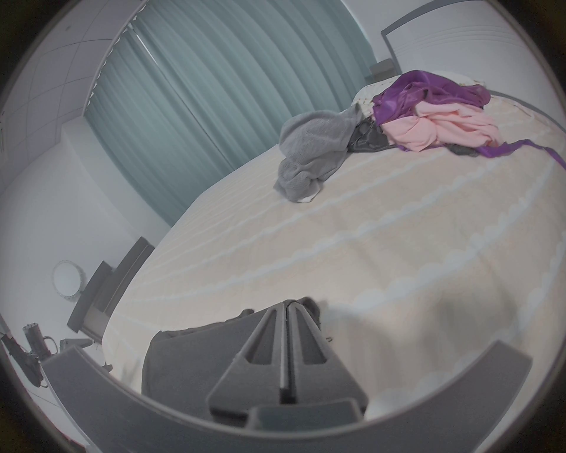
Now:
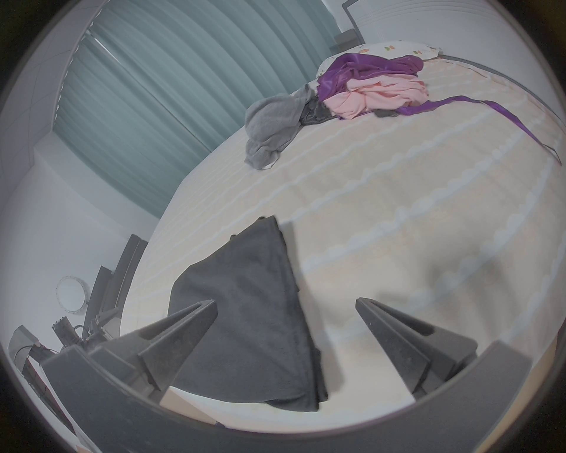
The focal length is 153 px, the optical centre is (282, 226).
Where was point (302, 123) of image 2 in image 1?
[349, 149]
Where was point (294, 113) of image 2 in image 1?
[343, 134]
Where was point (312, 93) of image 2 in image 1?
[362, 115]
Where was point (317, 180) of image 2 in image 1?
[398, 238]
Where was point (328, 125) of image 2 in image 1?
[388, 156]
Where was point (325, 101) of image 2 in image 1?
[383, 125]
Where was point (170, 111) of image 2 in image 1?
[199, 122]
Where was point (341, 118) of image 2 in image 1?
[405, 148]
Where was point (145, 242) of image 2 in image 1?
[151, 248]
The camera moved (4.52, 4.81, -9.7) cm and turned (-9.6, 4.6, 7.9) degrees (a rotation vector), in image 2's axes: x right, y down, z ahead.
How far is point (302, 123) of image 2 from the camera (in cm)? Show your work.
Same point in image 1: (349, 149)
Lens distortion: too large to triangulate
Estimated depth ≈ 38.7 cm
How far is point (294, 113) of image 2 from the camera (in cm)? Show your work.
Same point in image 1: (343, 134)
Lens distortion: too large to triangulate
Estimated depth ≈ 35.2 cm
